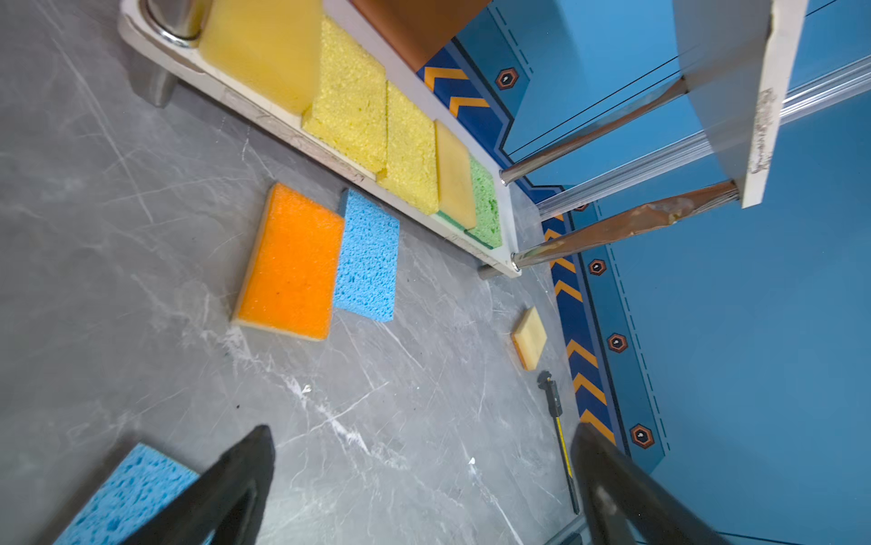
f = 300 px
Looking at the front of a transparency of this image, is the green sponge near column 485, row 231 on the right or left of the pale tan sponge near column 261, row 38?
Right.

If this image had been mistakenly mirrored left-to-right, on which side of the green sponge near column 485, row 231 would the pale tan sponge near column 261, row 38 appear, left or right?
Right.

